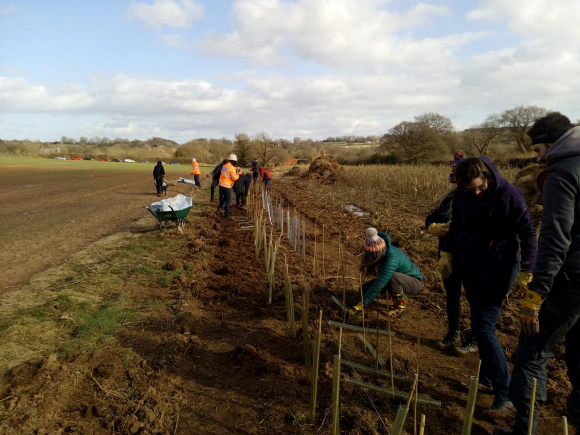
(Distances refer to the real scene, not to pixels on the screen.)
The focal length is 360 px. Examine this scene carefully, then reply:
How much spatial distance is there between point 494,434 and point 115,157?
6782 cm

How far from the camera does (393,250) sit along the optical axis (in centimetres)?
368

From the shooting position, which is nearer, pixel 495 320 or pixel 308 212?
pixel 495 320

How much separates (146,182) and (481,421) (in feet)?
71.0

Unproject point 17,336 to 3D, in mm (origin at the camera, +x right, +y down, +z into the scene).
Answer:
(-2360, 1032, 3127)

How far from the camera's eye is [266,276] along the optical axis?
4949mm

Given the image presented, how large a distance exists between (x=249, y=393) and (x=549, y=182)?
2260 millimetres

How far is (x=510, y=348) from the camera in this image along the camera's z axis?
3170 mm

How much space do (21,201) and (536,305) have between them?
15539 millimetres

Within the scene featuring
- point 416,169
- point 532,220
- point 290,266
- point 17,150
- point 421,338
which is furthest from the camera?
point 17,150

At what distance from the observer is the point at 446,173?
571 inches

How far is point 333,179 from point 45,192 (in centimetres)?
1449

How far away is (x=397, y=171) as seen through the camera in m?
16.5

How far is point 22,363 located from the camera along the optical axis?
9.21 feet

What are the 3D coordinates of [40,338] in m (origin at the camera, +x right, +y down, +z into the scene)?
(-2.20, 1.06, 3.18)

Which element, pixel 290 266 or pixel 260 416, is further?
pixel 290 266

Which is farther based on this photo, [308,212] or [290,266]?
[308,212]

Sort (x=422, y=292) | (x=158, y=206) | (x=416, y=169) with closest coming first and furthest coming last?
(x=422, y=292) < (x=158, y=206) < (x=416, y=169)

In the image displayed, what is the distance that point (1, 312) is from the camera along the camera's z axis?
12.3ft

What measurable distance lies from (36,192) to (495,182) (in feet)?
59.3

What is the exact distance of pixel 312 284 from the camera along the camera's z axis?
4.59 metres

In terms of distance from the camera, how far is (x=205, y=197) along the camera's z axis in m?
13.9

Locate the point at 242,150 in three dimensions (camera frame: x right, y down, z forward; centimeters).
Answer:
(-468, -658, 3572)
